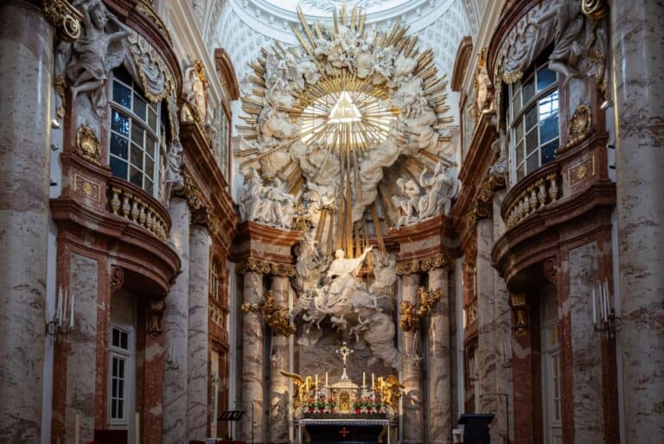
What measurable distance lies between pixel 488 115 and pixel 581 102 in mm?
4967

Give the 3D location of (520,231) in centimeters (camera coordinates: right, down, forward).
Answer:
(329, 16, 1595)

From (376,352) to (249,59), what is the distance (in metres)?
10.2

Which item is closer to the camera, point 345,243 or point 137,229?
point 137,229

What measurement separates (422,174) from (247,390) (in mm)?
8349

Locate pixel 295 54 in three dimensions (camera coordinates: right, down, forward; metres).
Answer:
(-1.20, -5.46, 29.88)

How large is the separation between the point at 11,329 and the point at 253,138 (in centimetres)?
1729

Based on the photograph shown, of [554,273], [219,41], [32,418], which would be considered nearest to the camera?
[32,418]

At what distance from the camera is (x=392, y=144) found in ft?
94.6

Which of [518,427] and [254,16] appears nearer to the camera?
[518,427]

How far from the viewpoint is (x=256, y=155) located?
2888 cm

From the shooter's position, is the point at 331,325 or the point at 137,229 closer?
the point at 137,229

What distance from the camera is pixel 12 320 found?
12.4m

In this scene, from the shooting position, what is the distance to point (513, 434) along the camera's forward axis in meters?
18.0

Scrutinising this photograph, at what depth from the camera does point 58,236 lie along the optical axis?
14555mm

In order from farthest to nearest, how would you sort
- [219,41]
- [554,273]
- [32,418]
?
1. [219,41]
2. [554,273]
3. [32,418]

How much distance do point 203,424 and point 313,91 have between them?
503 inches

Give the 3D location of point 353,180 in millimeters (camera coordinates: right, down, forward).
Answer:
(686, -1358, 29625)

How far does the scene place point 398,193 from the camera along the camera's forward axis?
2972 cm

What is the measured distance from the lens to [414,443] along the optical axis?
2708 centimetres

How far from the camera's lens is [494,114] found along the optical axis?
19.5 metres

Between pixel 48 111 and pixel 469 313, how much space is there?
14.4 metres

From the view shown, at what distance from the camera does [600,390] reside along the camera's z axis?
13.8 metres
